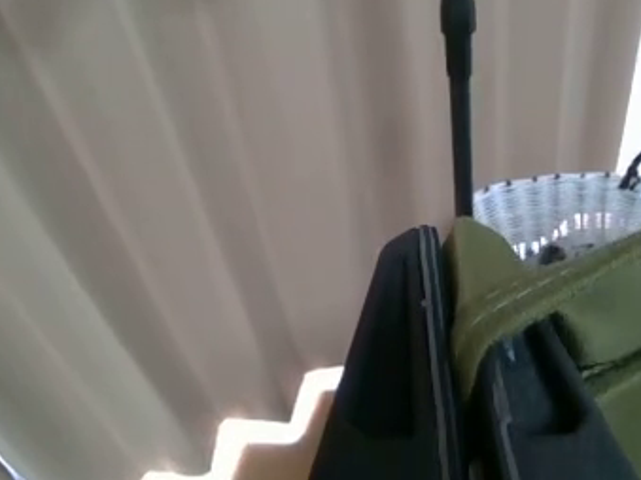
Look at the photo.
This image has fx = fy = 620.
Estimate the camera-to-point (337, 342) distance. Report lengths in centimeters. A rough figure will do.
Measured from the camera, point (337, 342) is 116 centimetres away.
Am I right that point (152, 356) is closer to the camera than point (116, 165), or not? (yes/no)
No.
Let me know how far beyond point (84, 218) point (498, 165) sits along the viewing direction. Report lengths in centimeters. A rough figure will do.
Along the optical axis, point (498, 165) is offset behind point (84, 218) by 37 centimetres.
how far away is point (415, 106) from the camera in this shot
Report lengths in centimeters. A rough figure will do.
Point (415, 106) has a depth from the camera of 98 centimetres.
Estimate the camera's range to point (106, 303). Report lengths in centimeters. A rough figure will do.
Point (106, 303) sits 85 centimetres from the camera.
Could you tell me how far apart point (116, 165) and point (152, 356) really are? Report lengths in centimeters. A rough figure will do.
The distance of point (116, 165) from point (152, 356) is about 31 centimetres.
